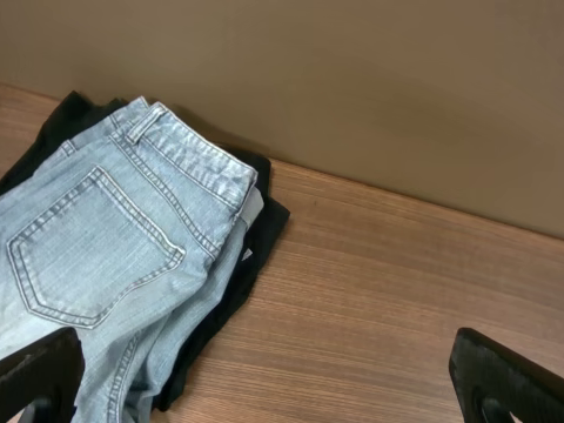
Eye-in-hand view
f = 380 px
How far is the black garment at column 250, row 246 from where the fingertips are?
Approximately 32.0 cm.
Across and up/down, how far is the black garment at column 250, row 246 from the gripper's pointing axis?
Move the gripper 2.0 cm left and 14.3 cm down.
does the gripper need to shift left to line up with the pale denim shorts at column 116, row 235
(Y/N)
Y
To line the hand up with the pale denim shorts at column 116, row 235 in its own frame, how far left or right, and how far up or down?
Go 14.9 cm left and 11.2 cm down.
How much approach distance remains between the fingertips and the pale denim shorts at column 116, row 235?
25.3 cm or so.
